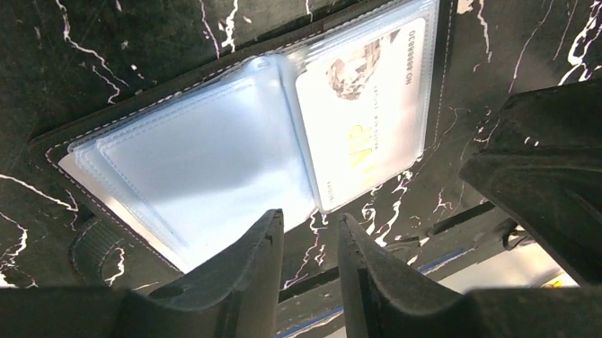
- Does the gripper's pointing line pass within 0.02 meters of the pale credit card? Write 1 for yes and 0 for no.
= 0
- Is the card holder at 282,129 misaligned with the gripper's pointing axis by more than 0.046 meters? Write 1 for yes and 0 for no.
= 0
